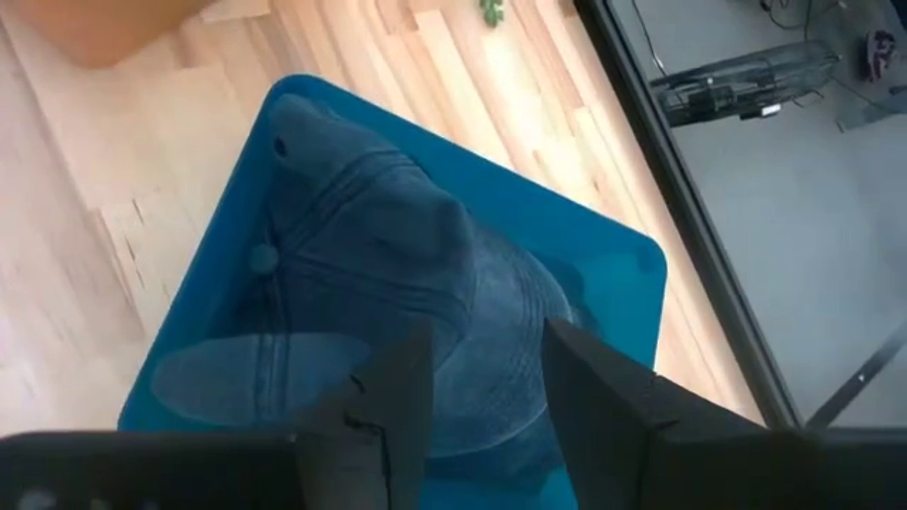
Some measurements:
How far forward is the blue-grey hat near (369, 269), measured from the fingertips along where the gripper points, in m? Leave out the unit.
0.121
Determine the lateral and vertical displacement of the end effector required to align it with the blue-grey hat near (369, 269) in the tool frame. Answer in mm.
left by 53 and down by 33
